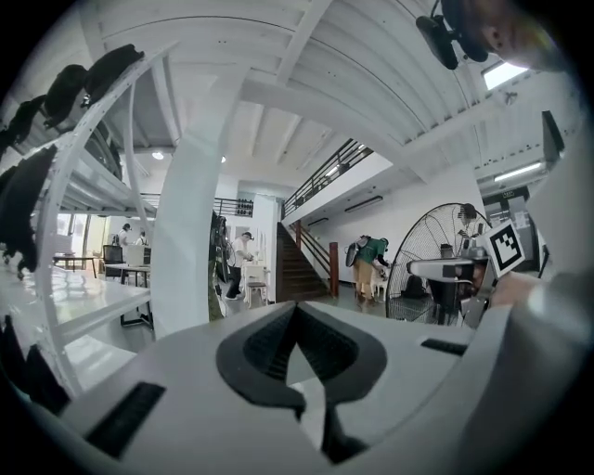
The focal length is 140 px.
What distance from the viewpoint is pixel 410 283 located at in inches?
90.32

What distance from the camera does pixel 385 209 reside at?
3.142 m

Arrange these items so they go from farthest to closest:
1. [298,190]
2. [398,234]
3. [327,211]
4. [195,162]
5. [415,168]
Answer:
[298,190] > [327,211] > [398,234] > [415,168] > [195,162]

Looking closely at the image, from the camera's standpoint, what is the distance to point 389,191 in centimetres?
304.4

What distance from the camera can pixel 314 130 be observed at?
461.5cm

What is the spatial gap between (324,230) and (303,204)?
4.533 feet

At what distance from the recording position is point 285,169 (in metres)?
6.942

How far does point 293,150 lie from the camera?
18.774 ft

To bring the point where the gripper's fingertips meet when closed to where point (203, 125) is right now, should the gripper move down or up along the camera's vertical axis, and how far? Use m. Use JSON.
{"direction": "up", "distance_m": 0.649}

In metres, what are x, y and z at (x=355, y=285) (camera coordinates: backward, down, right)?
(-3.893, 1.553, 1.839)

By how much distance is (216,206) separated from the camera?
5.709 m

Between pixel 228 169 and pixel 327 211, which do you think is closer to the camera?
pixel 327 211

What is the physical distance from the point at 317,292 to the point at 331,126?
3111 mm

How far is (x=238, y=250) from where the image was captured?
2.954 metres

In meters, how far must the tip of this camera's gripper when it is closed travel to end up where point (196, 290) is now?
0.598

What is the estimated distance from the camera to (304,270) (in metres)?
3.760

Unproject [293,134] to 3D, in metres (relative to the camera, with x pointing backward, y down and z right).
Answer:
(-4.873, -3.954, -0.018)

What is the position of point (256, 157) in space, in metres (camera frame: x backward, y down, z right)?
(-6.164, -3.743, -1.823)

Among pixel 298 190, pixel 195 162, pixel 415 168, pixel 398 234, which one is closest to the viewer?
pixel 195 162

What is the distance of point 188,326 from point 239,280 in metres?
2.747

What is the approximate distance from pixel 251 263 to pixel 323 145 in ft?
17.454

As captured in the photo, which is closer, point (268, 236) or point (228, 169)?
point (268, 236)

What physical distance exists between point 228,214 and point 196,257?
6.027m

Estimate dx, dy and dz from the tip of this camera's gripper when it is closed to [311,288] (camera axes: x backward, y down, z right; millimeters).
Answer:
(-3070, 1232, 399)

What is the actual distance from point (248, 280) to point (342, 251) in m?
3.115

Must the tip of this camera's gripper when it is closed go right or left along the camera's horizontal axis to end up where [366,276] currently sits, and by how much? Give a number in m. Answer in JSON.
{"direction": "right", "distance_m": 1.390}
